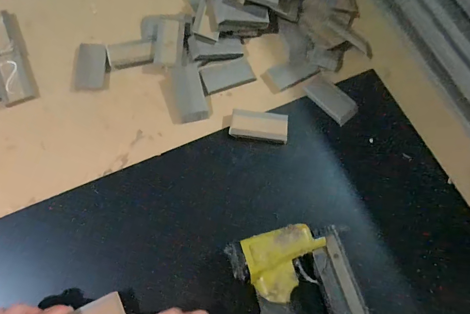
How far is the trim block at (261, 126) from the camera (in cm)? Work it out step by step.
Opposite edges: (230, 122), (287, 129)
Real size ≈ 8.2 cm
Size in the image = √((287 − 230)² + (129 − 122)²) = 57 px
Focal length ≈ 300 px
Distance from the camera = focal length × real size / size in the image = 300 × 8.2 / 57 = 43.2 cm
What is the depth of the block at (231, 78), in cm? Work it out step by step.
Opposite edges: (202, 82), (251, 67)
Real size ≈ 7.7 cm
Size in the image = √((251 − 202)² + (82 − 67)²) = 51 px
Distance from the camera = focal length × real size / size in the image = 300 × 7.7 / 51 = 45.3 cm
